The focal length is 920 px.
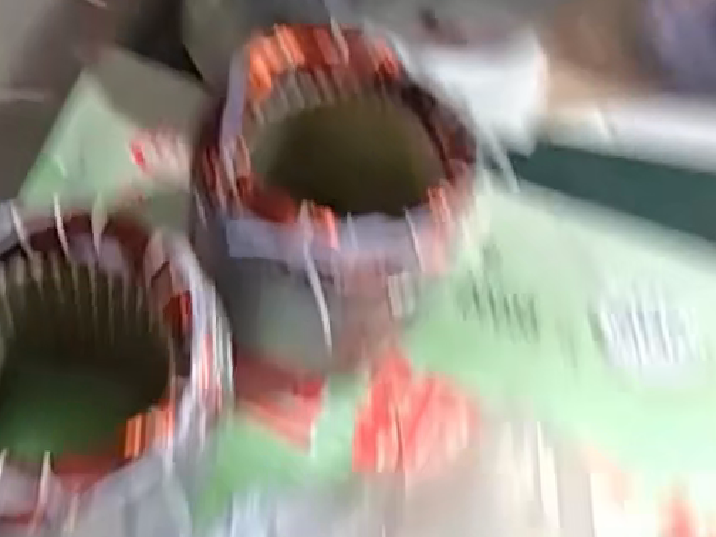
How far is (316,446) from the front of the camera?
576 millimetres

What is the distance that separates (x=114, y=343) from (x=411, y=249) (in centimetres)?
21.5

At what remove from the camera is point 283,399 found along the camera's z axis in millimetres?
565

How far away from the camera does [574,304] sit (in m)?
0.648

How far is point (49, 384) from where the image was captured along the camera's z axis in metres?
0.557

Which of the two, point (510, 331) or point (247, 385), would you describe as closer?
point (247, 385)

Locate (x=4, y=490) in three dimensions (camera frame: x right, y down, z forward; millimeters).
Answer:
(-137, 87, 345)

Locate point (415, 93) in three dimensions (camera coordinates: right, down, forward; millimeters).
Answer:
(30, -95, 506)

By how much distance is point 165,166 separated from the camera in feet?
2.081

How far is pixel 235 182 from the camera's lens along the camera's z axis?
44.4 cm

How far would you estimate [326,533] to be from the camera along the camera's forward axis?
0.472 m

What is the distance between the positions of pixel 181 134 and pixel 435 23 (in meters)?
0.226

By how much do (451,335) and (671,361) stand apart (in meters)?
0.142

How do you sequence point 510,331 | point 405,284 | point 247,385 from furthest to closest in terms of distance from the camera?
point 510,331
point 247,385
point 405,284

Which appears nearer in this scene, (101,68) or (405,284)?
(405,284)

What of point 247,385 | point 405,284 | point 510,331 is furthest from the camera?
point 510,331

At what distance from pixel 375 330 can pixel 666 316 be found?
0.691ft

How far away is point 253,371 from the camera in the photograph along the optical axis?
0.565 meters

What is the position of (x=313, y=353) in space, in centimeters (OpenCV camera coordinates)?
(-2.9, 5.2, 57.0)

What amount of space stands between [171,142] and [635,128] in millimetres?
370

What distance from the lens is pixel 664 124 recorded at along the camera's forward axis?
2.493 feet

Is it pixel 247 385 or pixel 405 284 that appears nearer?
pixel 405 284

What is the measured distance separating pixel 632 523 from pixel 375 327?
178 millimetres
